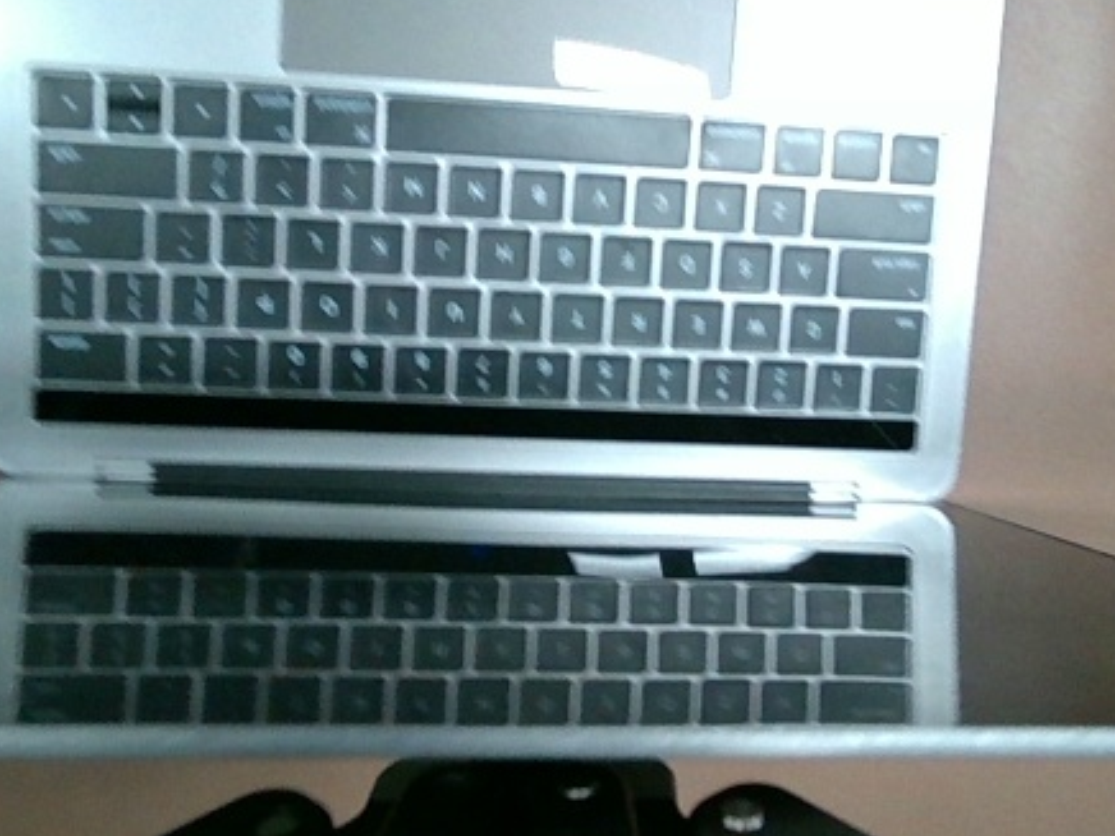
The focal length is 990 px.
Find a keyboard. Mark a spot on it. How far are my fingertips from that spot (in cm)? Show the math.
Where the fingertips would meet: pixel (541, 713), depth ≈ 16.4 cm
Keyboard: pixel (251, 239), depth ≈ 29.3 cm
Forward = object depth - fingertip depth = 29.3 - 16.4 = 12.9 cm
Right of the fingertips ≈ -9.4 cm
Down from the fingertips ≈ -9.2 cm
Distance = √(forward² + right² + down²) = √(12.9² + (-9.4)² + (-9.2)²) = 18.4 cm
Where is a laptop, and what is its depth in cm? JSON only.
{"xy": [484, 159], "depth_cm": 29.7}
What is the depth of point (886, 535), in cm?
32.0
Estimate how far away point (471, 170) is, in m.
0.30
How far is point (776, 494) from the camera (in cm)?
32.0
